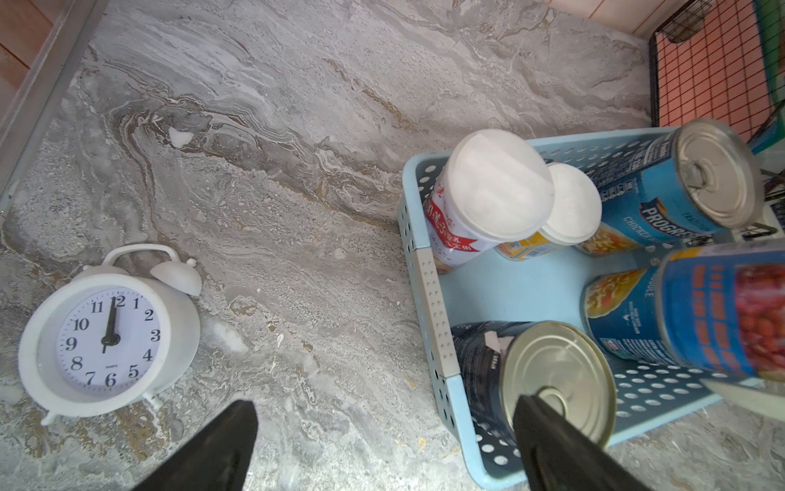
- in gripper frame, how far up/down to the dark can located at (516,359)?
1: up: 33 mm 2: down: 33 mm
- 2
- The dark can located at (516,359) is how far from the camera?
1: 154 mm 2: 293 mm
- 1
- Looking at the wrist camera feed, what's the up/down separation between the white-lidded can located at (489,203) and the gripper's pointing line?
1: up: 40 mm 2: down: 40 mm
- 1
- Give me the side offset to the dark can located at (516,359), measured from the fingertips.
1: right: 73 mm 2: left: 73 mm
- 1
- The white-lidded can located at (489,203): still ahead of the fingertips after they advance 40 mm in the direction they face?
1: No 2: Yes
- 2
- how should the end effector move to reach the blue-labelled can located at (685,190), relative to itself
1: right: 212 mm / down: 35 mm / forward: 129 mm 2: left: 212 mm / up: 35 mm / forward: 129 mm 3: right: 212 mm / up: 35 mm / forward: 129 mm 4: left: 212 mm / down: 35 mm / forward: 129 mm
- 3
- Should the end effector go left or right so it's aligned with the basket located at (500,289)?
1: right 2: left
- 1
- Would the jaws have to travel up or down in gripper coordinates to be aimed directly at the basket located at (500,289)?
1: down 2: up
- 1
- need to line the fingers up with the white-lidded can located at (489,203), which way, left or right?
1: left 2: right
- 2
